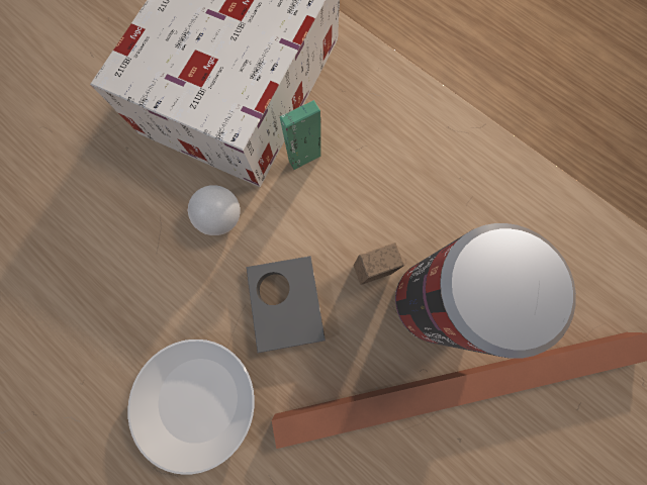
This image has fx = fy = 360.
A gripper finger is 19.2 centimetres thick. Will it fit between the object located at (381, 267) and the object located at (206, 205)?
no

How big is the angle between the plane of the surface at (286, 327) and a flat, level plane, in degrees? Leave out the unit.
0

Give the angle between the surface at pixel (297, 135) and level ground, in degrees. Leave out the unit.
90

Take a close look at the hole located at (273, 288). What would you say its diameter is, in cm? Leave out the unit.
2.6

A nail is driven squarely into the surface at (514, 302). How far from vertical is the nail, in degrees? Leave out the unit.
0

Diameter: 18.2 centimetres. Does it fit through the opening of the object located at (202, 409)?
no

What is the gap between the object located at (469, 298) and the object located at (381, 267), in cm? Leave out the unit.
0.8

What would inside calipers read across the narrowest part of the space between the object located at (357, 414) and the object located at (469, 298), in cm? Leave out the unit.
2.3

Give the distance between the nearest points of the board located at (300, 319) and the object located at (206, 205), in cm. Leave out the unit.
3.2

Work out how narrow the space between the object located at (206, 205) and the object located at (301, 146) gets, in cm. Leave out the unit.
5.5

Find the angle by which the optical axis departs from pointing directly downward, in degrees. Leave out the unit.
12

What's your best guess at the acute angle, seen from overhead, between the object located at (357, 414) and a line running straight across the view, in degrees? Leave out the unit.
12

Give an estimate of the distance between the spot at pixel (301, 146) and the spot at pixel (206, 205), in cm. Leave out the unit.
8.6

